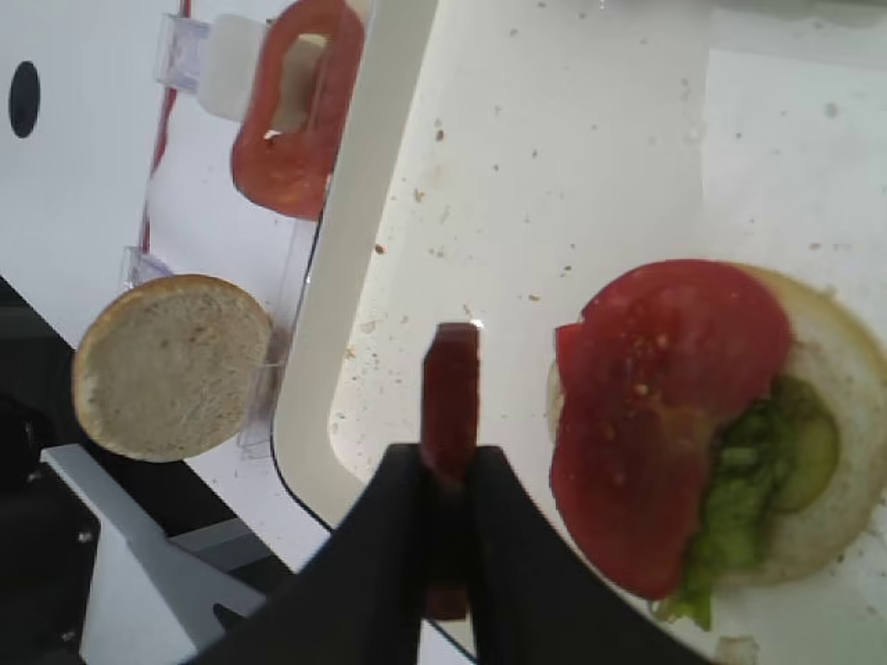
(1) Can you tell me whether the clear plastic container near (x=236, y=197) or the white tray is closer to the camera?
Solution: white tray
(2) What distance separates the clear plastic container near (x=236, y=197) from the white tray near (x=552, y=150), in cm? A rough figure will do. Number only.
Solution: 19
